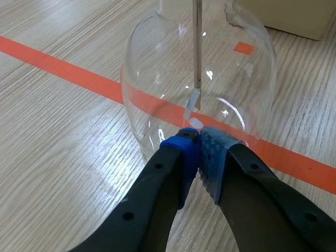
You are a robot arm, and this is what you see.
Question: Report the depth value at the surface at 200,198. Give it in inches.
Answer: I'd say 6.5 inches.

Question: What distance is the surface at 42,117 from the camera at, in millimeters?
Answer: 220 millimeters from the camera.

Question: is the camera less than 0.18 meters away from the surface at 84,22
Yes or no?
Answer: No

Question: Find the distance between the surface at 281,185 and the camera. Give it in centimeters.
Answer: The surface at 281,185 sits about 9.0 centimeters away.

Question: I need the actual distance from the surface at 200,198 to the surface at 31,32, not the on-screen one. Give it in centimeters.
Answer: They're about 27.6 centimeters apart.

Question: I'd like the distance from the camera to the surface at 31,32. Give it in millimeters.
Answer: The depth is 304 millimeters.

